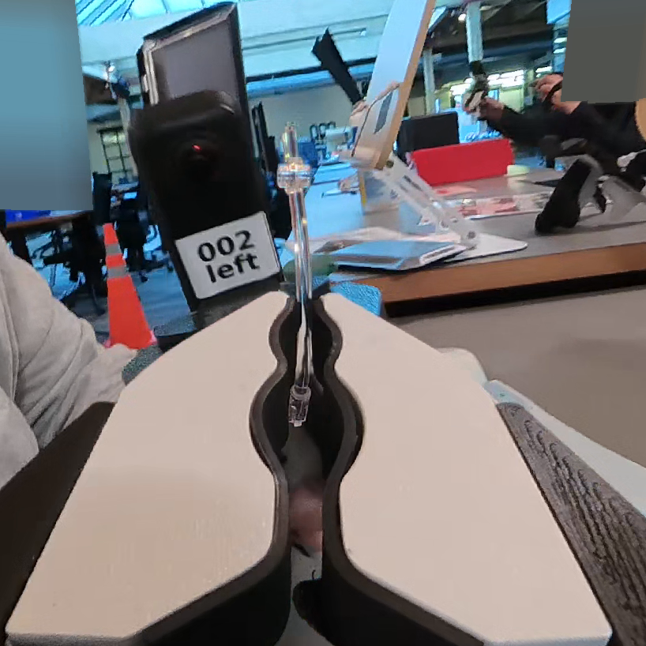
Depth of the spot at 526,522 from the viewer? 7.6 cm
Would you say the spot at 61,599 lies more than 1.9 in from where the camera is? Yes
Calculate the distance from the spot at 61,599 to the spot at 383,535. 3.6 cm
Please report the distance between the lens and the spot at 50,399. 35.8 cm
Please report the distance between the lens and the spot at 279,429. 10.4 cm
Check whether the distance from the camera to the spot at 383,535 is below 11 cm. Yes
